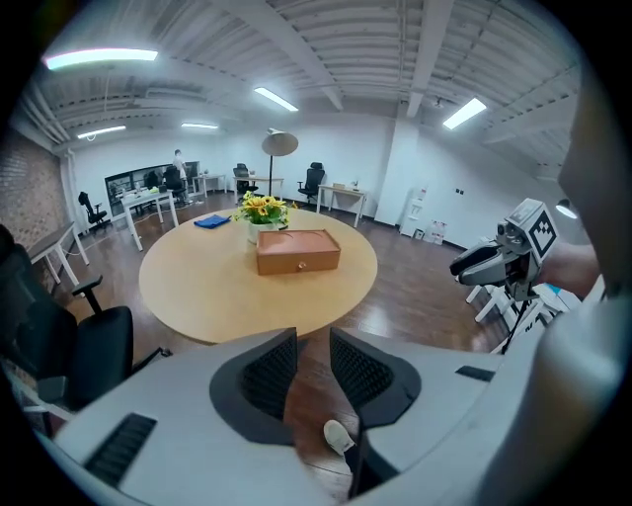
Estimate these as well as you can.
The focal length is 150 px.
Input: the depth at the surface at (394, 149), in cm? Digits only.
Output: 269.2
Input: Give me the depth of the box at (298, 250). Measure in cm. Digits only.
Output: 39.9
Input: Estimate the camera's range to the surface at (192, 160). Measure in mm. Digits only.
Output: 3450
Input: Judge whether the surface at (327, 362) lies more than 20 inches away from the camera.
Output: yes
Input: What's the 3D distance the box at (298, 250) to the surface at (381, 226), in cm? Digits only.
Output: 343.4
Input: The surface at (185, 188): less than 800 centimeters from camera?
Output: yes
